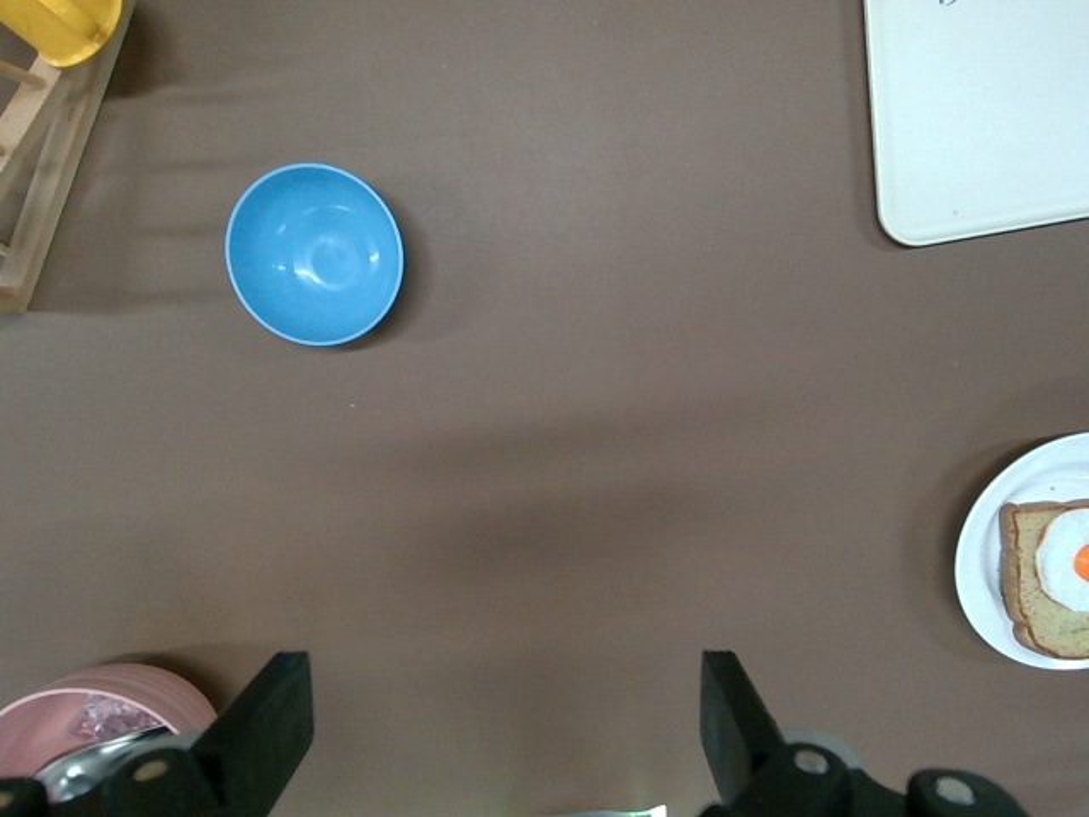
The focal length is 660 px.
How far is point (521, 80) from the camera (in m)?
0.519
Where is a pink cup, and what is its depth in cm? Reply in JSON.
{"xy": [36, 724], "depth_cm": 58.5}
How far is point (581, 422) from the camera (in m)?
0.573
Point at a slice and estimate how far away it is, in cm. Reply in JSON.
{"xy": [1049, 628], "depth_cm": 55.3}
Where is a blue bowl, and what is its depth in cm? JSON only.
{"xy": [315, 254], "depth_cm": 53.9}
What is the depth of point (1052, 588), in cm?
55.0
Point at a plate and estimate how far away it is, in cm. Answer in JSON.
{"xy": [1052, 472], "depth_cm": 56.8}
